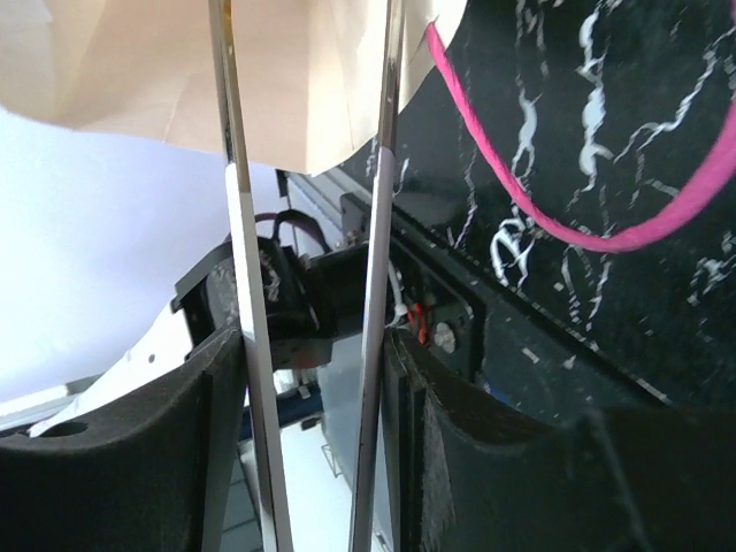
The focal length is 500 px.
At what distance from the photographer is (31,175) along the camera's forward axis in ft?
1.65

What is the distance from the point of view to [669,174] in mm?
155

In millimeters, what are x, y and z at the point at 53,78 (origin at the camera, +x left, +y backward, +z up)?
(121, -185, 76)

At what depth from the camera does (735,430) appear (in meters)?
0.04

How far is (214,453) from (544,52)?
0.579 feet

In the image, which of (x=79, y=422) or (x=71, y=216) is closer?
(x=79, y=422)

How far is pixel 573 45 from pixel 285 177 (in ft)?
1.58

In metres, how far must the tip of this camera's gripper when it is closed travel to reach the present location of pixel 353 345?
0.41

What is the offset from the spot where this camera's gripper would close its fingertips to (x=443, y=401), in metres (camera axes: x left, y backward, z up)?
(-0.029, 0.060, -0.004)

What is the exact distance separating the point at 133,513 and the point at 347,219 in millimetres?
377

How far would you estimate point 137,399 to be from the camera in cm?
8.8

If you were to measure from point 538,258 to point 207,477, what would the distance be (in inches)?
6.71

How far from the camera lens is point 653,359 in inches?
7.08

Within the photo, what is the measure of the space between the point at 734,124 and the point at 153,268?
1.962ft

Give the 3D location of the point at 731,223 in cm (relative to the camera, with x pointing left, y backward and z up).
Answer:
(-10.1, -14.3, 1.4)

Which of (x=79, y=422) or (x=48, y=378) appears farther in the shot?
(x=48, y=378)

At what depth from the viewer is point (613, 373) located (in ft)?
0.66

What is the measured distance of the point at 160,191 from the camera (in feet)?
1.87

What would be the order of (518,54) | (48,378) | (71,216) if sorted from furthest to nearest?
(48,378) → (71,216) → (518,54)

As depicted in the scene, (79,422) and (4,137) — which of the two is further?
(4,137)

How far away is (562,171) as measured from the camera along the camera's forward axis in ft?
0.64

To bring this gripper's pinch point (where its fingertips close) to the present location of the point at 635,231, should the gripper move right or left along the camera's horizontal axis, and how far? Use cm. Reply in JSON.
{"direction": "right", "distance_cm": 10.6}

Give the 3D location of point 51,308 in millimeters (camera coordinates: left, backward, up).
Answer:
(379, -573, -39)

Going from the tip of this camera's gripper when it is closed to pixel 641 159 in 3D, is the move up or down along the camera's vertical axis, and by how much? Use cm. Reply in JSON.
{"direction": "up", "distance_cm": 5.6}

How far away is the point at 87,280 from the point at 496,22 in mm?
548

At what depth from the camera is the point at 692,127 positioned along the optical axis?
0.477 feet

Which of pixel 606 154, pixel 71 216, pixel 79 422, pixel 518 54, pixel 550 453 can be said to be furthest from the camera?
pixel 71 216
